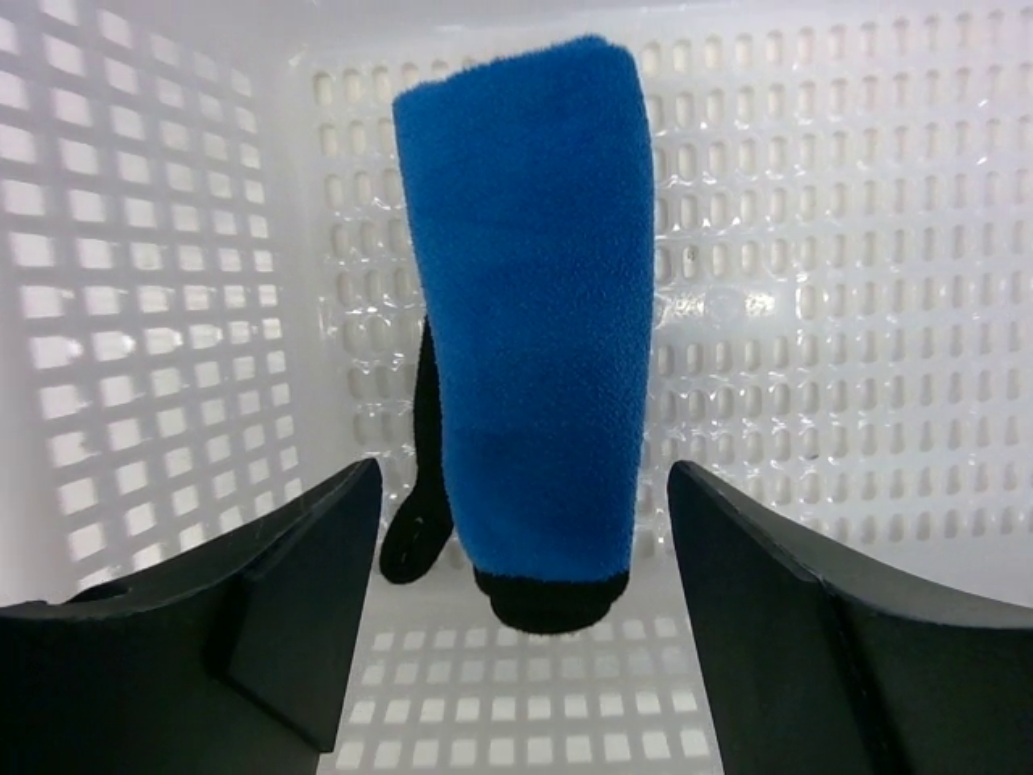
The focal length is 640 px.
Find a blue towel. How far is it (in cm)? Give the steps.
Position in the image: (525, 309)
Opposite edges: (512, 626), (526, 53)
Span in the image = sqrt((526 - 512)^2 + (626 - 53)^2) = 573 px
Physical span ≈ 15.4 cm
Depth = focal length * physical span / span in the image = 640 * 15.4 / 573 = 17.2 cm
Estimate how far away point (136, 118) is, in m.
0.15
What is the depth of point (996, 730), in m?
0.05
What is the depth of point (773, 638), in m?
0.09
